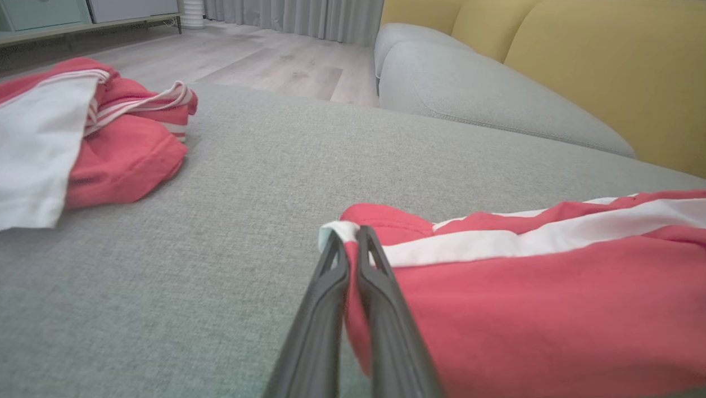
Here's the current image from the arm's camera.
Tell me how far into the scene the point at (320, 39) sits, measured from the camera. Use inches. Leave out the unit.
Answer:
128.9
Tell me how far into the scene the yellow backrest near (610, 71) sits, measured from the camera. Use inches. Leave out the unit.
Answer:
31.3
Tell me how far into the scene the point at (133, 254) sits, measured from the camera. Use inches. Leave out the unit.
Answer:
5.9
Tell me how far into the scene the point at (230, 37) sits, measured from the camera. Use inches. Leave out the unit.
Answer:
100.7
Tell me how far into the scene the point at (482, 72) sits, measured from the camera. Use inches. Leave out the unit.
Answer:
33.8
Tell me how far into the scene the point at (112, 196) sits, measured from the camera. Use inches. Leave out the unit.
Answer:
6.7
